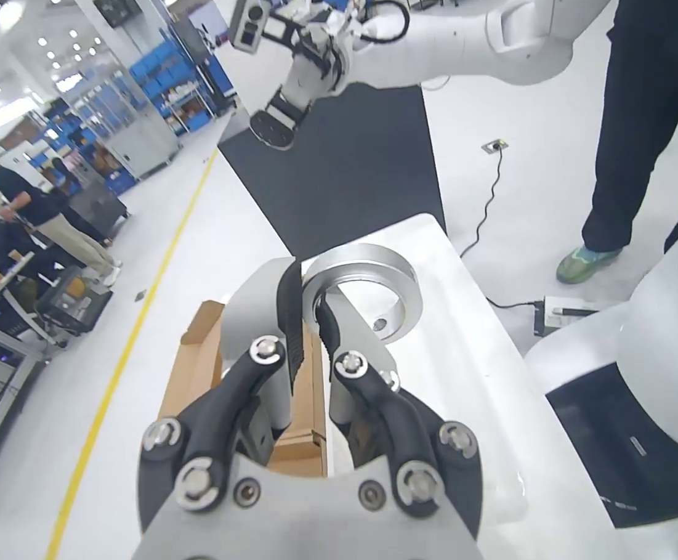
Is it more than 10m from the camera to the point at (149, 9)?
[A] No [B] Yes

A

I'd like the distance from the camera to the point at (529, 263).
[A] 1.35m [B] 2.18m [C] 0.83m

A

Looking at this photo, what's the depth of the point at (223, 235)?
[A] 1.28m [B] 0.63m [C] 2.62m

C

what's the real distance the point at (529, 263) to the point at (454, 355)
[A] 0.58m [B] 1.11m

B

What's the camera depth reading for the point at (177, 236)?
[A] 2.98m [B] 5.36m [C] 9.65m

A

Can you estimate how far the point at (508, 505) is from the point at (149, 9)?
[A] 7.80m [B] 4.60m

A

In this picture, how far from the camera is the point at (508, 505)?
[A] 0.33m [B] 0.15m [C] 0.72m [D] 1.55m

A

Camera distance of the point at (454, 355)?
[A] 0.26m [B] 0.47m [C] 0.14m

B

